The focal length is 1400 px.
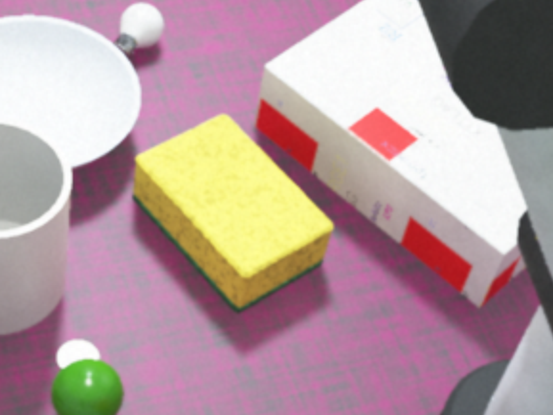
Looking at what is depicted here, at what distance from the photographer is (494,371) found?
0.807 m

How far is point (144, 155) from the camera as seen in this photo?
0.865 metres

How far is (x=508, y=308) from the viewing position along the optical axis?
88.2 cm

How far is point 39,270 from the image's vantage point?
0.785m

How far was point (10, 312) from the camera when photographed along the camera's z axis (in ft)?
2.629

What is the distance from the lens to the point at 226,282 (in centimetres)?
83.9

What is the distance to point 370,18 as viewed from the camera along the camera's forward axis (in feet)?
3.110

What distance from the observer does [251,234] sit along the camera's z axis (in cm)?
83.8
